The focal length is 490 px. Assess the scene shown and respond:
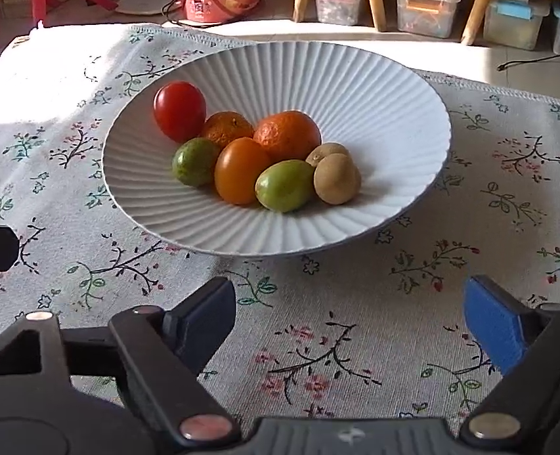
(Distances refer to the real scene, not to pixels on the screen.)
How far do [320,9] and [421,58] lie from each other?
312mm

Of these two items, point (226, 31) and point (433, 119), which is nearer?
point (433, 119)

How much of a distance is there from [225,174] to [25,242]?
140 mm

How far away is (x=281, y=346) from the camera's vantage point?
8.86 inches

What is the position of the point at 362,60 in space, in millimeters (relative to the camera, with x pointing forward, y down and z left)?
(333, -119, -58)

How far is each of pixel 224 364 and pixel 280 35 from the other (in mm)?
1100

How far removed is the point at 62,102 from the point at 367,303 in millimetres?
318

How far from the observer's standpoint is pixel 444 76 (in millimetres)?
393

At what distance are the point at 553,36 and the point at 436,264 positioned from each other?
1108 millimetres

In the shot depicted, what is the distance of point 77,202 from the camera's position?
0.996ft

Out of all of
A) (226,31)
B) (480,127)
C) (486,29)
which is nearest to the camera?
(480,127)

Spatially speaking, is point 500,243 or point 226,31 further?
point 226,31

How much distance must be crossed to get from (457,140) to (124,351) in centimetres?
30.3

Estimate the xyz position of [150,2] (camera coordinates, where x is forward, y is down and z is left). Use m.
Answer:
(1.393, -0.693, 0.429)

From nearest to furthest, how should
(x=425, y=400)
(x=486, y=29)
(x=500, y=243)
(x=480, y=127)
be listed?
(x=425, y=400) → (x=500, y=243) → (x=480, y=127) → (x=486, y=29)

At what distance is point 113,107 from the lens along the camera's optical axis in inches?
15.26

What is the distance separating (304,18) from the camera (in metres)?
1.21

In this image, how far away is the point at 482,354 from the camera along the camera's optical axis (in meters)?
0.22

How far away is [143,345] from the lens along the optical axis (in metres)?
0.08

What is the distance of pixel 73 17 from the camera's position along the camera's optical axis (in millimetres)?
1393

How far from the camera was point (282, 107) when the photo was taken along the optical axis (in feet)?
1.11

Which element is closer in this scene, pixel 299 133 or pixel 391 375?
pixel 391 375

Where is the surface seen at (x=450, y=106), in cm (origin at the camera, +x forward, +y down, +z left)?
(35.8, -9.4, -13.2)
